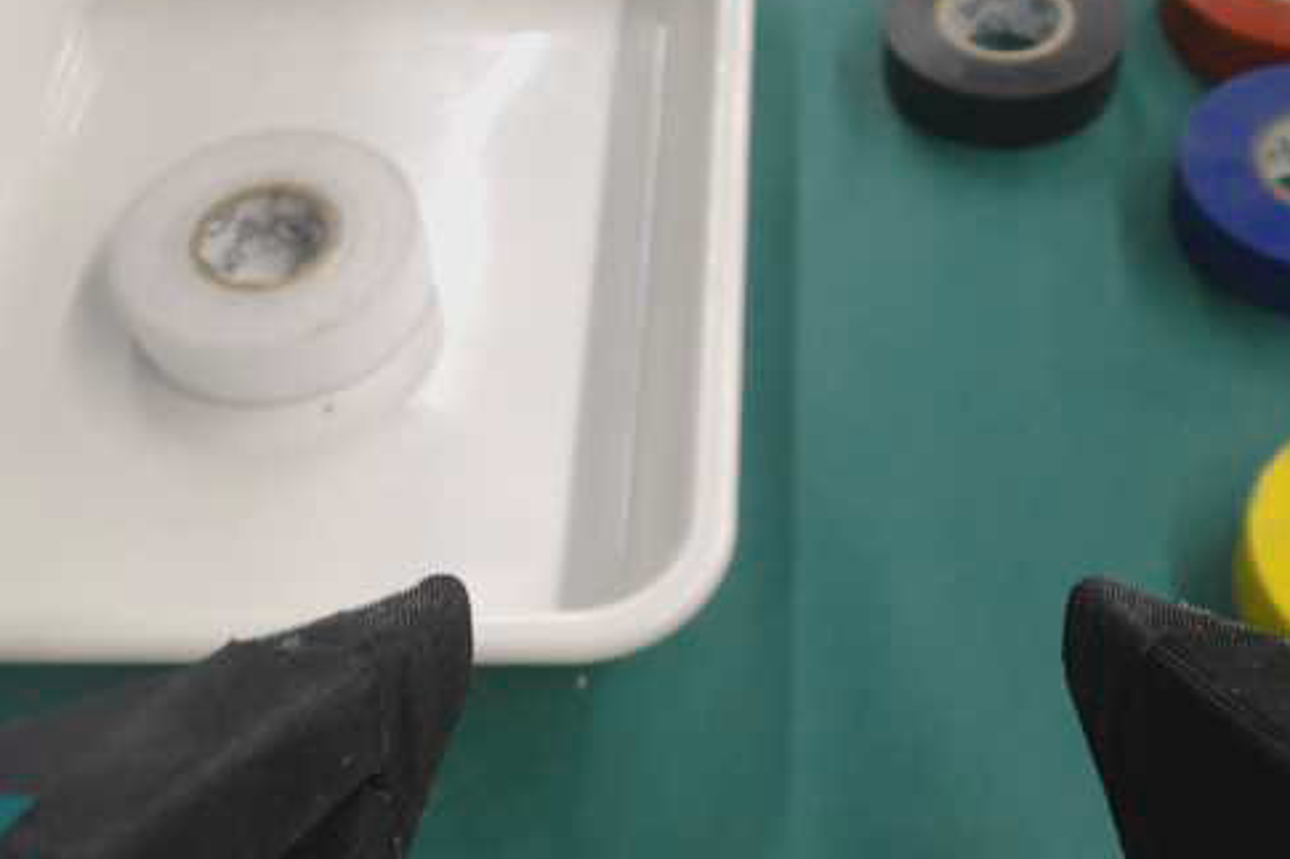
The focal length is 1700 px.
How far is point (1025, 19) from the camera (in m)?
0.471
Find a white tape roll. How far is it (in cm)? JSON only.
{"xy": [272, 267], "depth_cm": 43.2}
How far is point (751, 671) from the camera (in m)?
0.370
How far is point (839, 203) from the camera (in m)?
0.450
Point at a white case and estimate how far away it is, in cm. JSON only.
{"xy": [687, 323], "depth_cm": 38.8}
